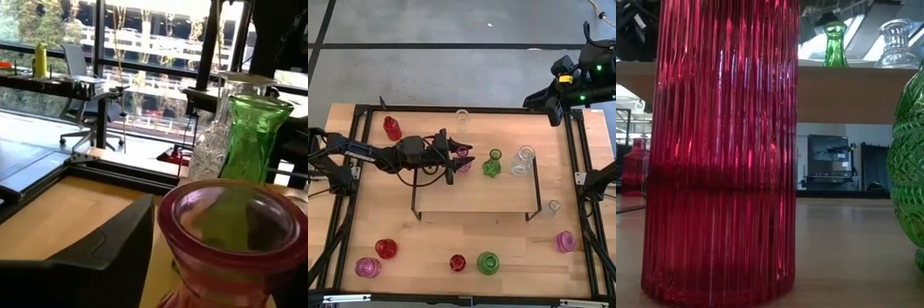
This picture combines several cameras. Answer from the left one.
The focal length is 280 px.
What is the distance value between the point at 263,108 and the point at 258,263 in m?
0.096

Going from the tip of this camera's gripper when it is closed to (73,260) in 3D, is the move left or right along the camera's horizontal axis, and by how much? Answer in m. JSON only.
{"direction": "left", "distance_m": 0.035}

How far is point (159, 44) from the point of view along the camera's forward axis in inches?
121.26

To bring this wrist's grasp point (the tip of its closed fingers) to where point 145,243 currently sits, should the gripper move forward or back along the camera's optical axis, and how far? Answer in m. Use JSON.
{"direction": "back", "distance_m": 0.021}

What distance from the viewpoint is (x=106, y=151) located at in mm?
768

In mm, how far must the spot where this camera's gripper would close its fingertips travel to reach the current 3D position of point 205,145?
147

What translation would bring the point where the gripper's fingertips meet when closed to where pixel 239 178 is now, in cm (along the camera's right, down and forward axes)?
(3.3, -0.5, 5.5)

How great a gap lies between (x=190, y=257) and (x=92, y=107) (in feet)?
8.960

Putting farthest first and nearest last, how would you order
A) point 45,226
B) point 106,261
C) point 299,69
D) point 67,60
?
1. point 67,60
2. point 299,69
3. point 45,226
4. point 106,261

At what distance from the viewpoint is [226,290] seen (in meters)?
0.067

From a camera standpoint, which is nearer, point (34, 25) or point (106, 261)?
point (106, 261)

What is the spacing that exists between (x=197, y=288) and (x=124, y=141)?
3071mm

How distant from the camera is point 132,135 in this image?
133.22 inches

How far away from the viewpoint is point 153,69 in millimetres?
3177

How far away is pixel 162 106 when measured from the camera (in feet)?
10.746

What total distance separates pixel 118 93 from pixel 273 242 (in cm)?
214.0

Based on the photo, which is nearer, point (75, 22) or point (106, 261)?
point (106, 261)

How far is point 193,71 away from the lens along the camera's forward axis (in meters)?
3.076

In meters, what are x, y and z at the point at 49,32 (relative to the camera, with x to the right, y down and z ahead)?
(-1.208, -1.414, 3.306)

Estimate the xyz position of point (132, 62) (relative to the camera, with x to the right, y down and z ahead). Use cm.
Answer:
(-23.4, -105.4, 320.8)

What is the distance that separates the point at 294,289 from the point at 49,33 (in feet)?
12.316

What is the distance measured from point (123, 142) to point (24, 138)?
1.047m

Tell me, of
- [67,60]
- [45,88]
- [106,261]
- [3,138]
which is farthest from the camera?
[3,138]

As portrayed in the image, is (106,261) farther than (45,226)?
No

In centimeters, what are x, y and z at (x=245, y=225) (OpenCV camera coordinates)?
(3.1, 2.4, 8.9)

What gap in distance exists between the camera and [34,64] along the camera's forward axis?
2140mm

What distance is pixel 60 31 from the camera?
3279 millimetres
